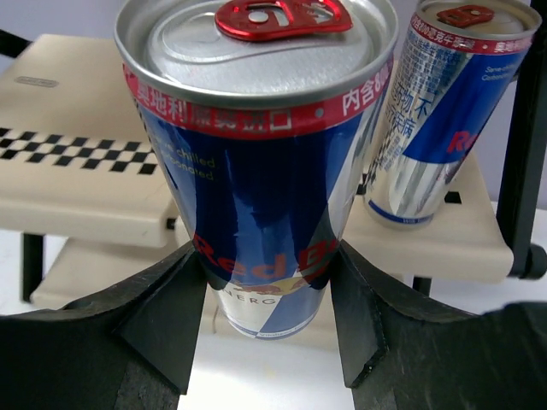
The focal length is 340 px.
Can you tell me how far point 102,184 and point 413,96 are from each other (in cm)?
22.3

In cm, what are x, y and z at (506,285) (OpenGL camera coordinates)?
(30.9, -11.3, -45.4)

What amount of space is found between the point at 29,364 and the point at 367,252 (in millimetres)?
198

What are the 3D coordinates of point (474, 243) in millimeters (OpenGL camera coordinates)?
(132, -27, -226)

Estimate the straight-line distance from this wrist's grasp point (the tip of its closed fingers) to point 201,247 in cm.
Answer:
5.6

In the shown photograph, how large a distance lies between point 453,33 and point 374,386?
13.8 centimetres

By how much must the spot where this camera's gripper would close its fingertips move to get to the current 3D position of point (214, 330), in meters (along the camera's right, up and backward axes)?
(-0.071, -0.131, -0.241)

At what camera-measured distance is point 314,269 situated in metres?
0.106

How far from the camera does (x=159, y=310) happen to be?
0.089 m

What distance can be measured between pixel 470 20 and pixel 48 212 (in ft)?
0.915

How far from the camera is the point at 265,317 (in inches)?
4.84

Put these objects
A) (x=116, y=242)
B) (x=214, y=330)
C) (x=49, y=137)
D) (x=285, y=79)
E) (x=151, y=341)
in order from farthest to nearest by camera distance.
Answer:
1. (x=214, y=330)
2. (x=49, y=137)
3. (x=116, y=242)
4. (x=151, y=341)
5. (x=285, y=79)

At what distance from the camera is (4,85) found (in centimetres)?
32.9

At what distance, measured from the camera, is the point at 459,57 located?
14.1 centimetres

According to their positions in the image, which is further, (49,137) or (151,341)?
(49,137)

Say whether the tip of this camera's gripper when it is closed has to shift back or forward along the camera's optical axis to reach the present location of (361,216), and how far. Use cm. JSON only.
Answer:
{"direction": "forward", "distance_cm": 9.0}

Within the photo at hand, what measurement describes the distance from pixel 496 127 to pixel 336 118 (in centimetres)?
50.5

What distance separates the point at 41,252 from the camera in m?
0.424

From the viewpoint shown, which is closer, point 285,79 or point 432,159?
point 285,79

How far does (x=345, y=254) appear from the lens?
118mm

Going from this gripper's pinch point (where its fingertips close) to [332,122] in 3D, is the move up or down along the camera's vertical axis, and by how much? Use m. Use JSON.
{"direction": "up", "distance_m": 0.032}

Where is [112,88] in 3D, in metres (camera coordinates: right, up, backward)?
(-0.168, 0.115, -0.332)

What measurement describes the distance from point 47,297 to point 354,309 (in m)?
0.444

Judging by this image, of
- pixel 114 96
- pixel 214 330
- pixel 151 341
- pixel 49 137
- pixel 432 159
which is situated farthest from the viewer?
pixel 214 330

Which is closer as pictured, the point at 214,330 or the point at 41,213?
the point at 41,213

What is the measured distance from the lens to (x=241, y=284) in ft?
0.337

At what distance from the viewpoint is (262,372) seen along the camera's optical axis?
1.251ft
